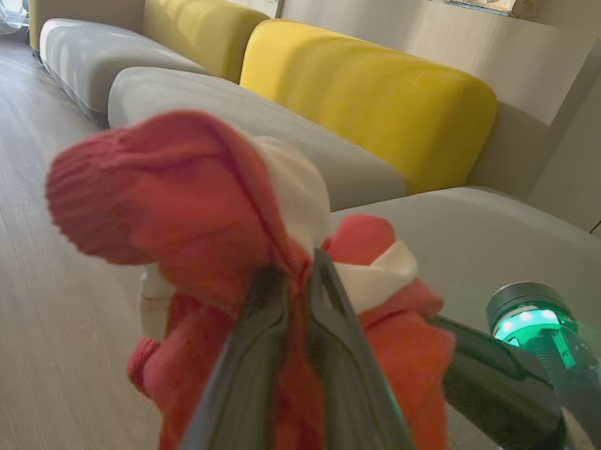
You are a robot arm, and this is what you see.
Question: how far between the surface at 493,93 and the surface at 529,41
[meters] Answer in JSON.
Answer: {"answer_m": 0.226}

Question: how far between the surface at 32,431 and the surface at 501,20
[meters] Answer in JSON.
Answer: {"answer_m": 1.641}

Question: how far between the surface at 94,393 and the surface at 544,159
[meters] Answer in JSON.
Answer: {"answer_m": 1.512}

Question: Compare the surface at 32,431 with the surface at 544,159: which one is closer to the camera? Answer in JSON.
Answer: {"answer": "surface at 32,431"}

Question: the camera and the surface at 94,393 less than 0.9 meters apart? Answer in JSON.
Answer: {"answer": true}

